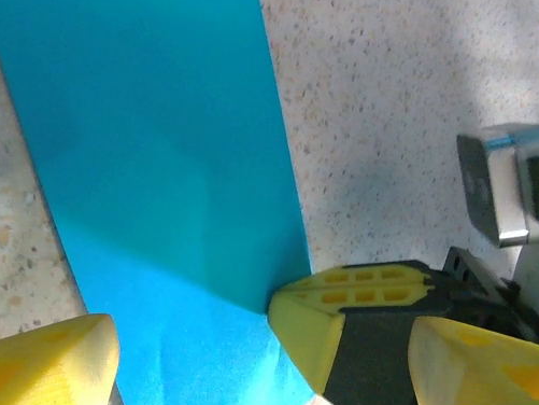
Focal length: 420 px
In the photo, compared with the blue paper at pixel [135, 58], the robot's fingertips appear lower.
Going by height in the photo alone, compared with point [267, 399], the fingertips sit higher.
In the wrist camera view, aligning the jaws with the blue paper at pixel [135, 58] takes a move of 4 centimetres left and 5 centimetres up.
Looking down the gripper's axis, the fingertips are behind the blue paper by 8 centimetres.
